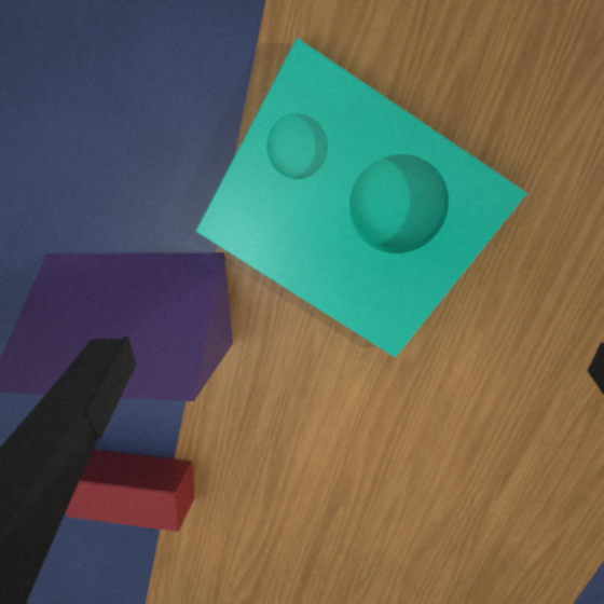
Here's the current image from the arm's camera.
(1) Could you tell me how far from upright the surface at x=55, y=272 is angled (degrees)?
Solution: 41
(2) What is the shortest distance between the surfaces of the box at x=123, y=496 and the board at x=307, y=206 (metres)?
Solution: 0.12
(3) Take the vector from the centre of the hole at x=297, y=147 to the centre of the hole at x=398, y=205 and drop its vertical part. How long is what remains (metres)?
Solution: 0.05
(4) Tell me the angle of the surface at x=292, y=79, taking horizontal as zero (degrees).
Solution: 0
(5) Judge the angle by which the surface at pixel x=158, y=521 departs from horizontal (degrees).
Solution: 0
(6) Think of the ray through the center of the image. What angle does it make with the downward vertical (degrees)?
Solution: 21
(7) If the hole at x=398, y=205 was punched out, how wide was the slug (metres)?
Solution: 0.04
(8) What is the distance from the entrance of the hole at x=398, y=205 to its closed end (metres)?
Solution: 0.01
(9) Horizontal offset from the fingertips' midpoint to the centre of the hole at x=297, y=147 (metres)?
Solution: 0.05
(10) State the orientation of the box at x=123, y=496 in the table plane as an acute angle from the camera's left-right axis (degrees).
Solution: 1
